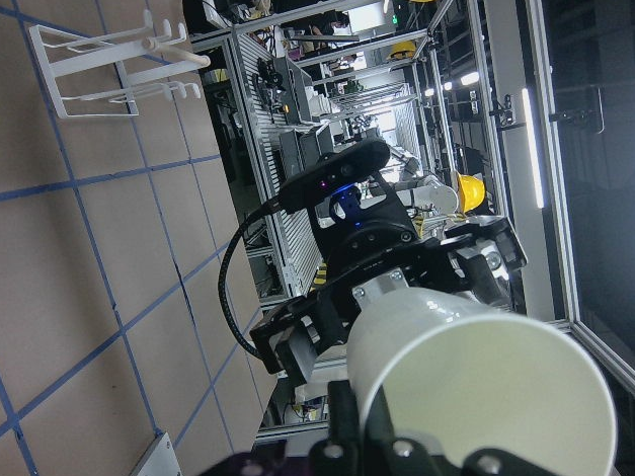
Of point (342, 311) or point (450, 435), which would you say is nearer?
point (450, 435)

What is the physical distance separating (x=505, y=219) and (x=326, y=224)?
5.17 inches

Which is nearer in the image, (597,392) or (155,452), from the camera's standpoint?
(597,392)

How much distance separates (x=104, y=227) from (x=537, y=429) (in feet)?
2.369

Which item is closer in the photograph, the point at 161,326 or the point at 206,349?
the point at 161,326

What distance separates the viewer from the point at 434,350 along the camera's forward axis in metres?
0.201

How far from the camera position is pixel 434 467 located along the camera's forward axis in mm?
107

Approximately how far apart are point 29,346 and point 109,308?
0.561 ft

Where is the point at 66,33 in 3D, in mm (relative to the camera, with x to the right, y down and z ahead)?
(-397, -323, 743)

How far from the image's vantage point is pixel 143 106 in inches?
38.05

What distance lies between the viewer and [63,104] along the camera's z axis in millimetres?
702

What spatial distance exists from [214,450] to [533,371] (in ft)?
3.099

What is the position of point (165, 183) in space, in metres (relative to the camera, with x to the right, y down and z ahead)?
(-0.322, -0.115, 0.998)

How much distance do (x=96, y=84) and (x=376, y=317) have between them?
2.622 feet

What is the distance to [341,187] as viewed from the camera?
1.067 feet

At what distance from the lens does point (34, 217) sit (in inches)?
23.95

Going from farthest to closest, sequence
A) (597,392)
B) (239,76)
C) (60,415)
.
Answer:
(239,76)
(60,415)
(597,392)

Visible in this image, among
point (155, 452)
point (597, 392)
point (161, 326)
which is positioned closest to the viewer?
point (597, 392)

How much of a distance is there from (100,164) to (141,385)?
14.57 inches

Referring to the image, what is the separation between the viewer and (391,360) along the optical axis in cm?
13.6

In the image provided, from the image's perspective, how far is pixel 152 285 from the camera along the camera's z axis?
86.6cm

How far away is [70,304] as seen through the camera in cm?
64.3

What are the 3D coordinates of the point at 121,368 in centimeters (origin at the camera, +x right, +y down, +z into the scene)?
(-30.4, 20.1, 72.5)
